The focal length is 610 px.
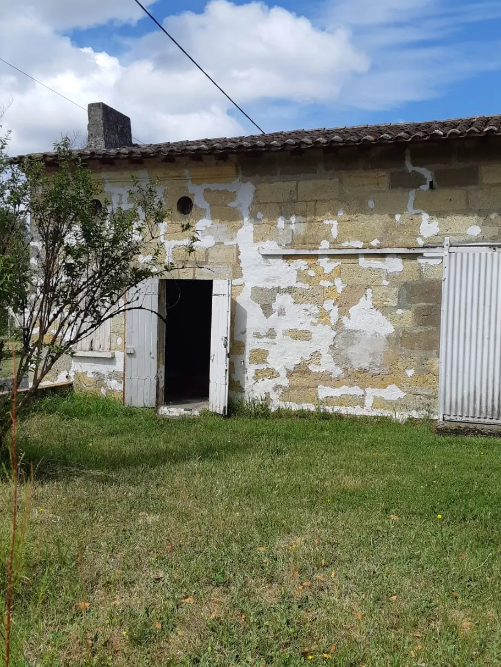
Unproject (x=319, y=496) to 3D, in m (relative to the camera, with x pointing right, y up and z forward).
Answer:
(0.56, -1.33, 4.95)

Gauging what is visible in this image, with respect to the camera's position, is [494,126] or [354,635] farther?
[494,126]

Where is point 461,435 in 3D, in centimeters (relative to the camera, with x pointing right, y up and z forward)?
(260, -126, 746)

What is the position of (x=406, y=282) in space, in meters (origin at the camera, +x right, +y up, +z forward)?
(2.05, 0.67, 7.92)

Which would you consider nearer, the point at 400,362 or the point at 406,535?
the point at 406,535

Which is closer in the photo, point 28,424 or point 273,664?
point 273,664

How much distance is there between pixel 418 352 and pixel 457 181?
2245 millimetres

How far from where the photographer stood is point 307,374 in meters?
8.49

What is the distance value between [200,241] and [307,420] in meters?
3.03

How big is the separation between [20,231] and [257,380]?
4.27 m

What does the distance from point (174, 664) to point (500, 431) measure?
571cm

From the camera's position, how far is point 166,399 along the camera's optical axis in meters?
10.1

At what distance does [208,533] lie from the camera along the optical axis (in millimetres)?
4173

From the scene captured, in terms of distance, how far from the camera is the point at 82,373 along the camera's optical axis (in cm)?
973

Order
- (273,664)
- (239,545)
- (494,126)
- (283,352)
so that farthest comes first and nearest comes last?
(283,352) > (494,126) > (239,545) > (273,664)

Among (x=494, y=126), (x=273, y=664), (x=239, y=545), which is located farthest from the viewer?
(x=494, y=126)

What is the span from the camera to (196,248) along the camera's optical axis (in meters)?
9.10

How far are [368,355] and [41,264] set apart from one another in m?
4.34

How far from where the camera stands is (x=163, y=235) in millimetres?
9228

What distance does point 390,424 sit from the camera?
779 cm

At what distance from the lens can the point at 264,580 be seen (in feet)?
11.7

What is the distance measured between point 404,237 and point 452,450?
2.89m

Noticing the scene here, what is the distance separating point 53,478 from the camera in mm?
5403
